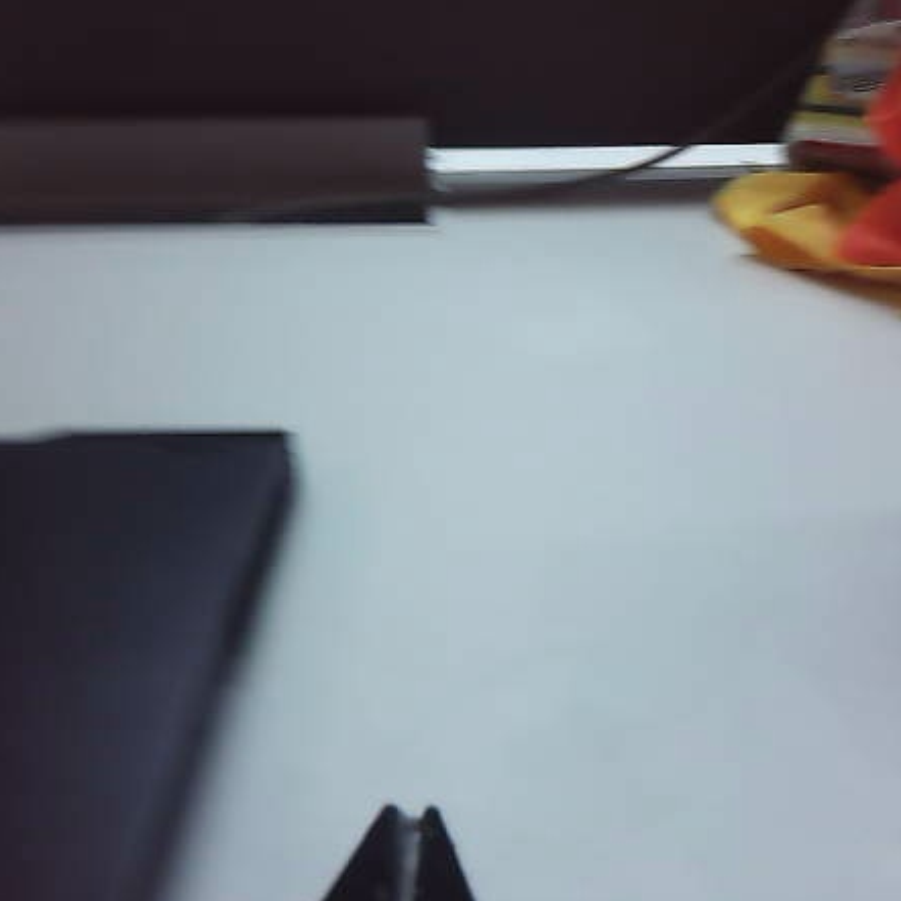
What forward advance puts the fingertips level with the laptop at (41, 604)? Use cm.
17 cm.
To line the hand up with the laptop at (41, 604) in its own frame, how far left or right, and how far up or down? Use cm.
14 cm left, 12 cm down.
